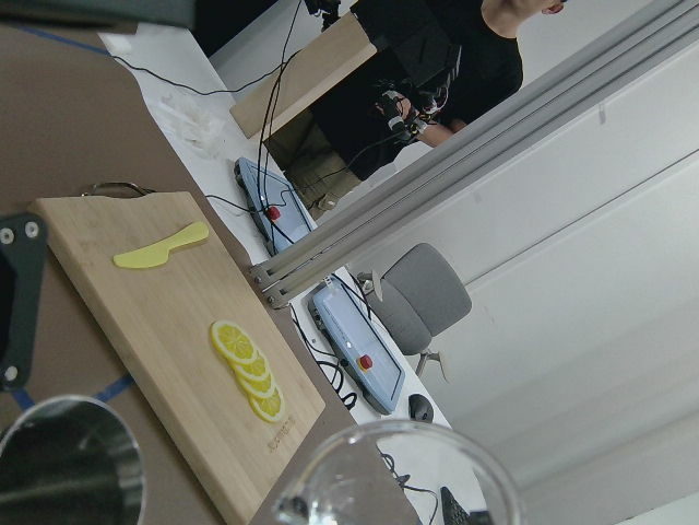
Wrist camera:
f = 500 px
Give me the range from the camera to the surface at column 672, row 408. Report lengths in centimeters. It's roughly 223.1 cm from the lens.
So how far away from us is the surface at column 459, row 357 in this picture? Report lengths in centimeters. 267.1 cm or so.
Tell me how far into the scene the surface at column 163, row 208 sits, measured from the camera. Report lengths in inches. Maybe 22.8 in.
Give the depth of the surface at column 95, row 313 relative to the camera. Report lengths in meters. Estimated at 0.428 m.
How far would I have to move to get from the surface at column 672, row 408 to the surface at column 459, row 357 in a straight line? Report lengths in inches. ~38.2 in
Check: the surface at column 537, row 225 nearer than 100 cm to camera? no
